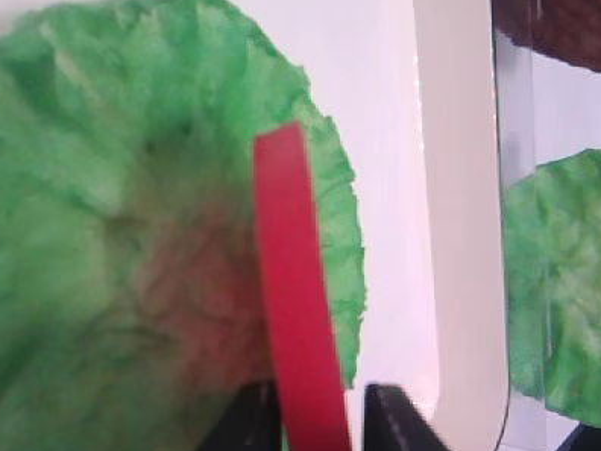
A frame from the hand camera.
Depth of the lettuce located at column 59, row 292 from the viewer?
Around 13.5 cm.
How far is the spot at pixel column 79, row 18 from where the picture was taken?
Around 13.2 cm.
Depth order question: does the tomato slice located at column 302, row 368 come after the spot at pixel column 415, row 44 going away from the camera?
No.
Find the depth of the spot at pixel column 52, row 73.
Around 12.8 cm.
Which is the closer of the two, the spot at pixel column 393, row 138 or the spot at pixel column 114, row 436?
The spot at pixel column 114, row 436.
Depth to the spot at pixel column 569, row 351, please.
Around 30.9 cm.
